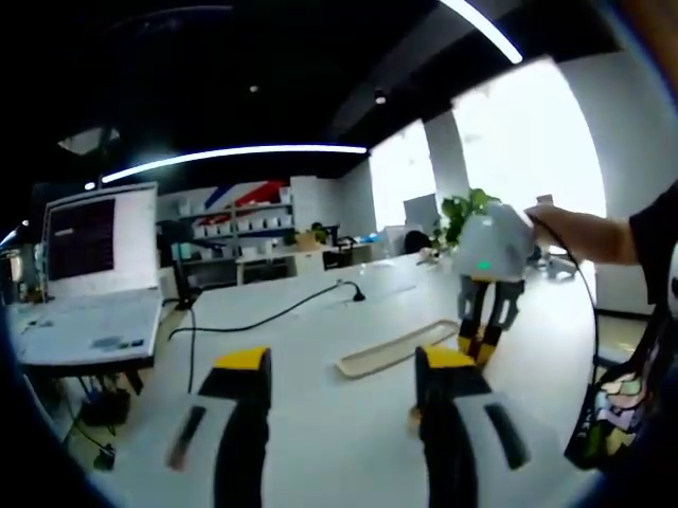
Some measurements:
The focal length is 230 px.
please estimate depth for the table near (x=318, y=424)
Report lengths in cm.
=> 18.6 cm
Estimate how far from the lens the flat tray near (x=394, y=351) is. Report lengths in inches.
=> 13.0 in
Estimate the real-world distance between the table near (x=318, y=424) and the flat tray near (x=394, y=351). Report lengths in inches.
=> 7.2 in
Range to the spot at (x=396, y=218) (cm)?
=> 388.4 cm
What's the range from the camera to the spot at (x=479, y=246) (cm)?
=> 17.7 cm
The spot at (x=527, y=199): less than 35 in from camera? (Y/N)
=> N
